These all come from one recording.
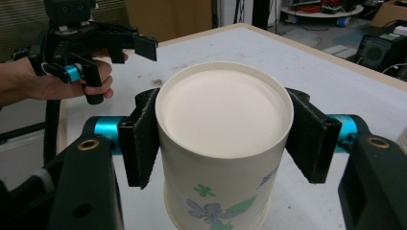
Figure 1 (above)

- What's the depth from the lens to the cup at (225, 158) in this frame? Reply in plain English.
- 7.2 cm or so.
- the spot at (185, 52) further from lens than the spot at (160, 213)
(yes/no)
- yes
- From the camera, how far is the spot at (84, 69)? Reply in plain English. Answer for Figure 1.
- The depth is 19.3 cm.
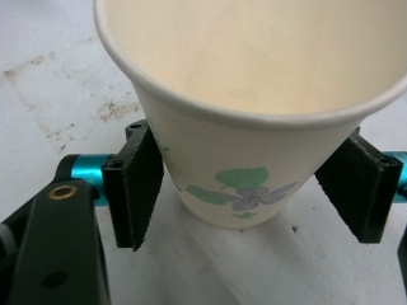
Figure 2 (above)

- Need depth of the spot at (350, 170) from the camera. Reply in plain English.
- Estimated at 7.8 cm.
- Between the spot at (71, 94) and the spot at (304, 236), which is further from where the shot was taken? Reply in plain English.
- the spot at (71, 94)
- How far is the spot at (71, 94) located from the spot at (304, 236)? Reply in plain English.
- I'd say 14.0 cm.
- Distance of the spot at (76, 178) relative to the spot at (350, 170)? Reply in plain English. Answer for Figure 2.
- About 7.6 cm, straight-line.
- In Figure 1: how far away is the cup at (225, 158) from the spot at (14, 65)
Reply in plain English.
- I'd say 33.4 cm.
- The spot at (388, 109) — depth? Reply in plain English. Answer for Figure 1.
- It's 30.8 cm away.
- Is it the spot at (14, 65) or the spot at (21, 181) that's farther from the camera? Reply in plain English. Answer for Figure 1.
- That would be the spot at (21, 181).
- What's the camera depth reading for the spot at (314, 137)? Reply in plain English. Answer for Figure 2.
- 4.4 cm.
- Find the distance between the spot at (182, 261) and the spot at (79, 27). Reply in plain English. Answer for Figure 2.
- Roughly 17.3 cm.
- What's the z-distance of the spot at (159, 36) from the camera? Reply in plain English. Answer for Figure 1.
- Its depth is about 182.9 cm.
